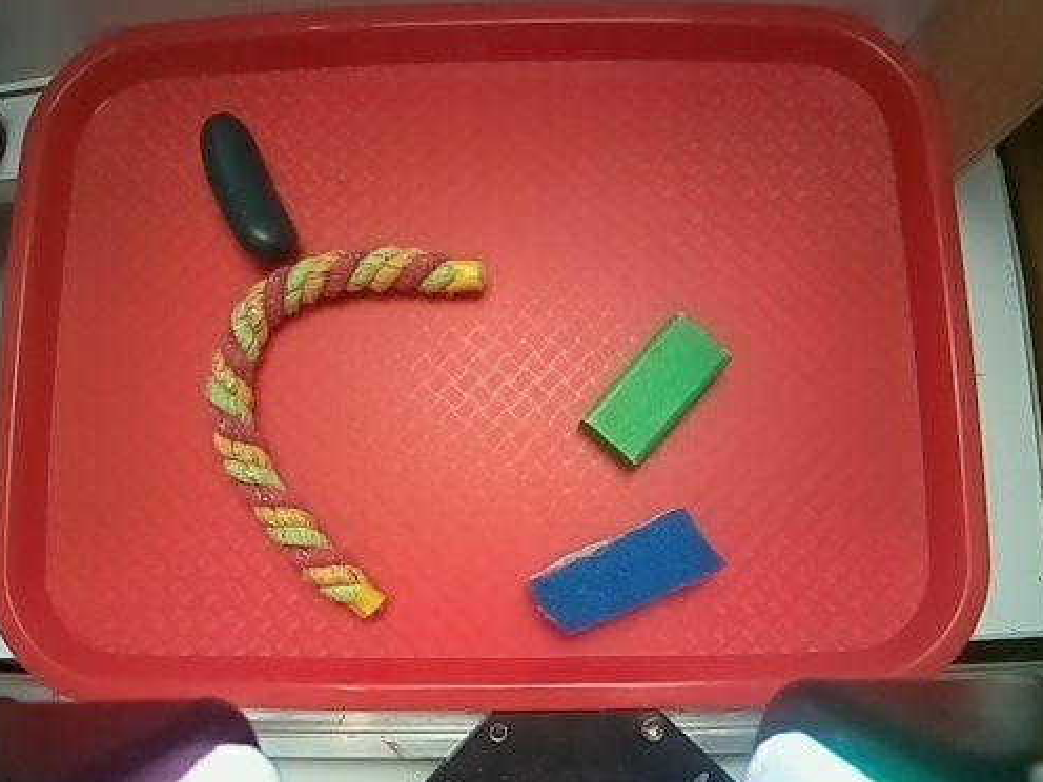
How broad is the glossy dark green plastic pickle? Answer in a sentence. -> To grasp the glossy dark green plastic pickle, the gripper must open about 0.025 m.
please estimate depth for the red plastic tray
Answer in a sentence. -> Looking through the camera, the red plastic tray is about 0.278 m away.
Guess how far the glossy dark green plastic pickle is from the lens. Answer in a sentence. -> The z-distance from the camera to the glossy dark green plastic pickle is 0.293 m.
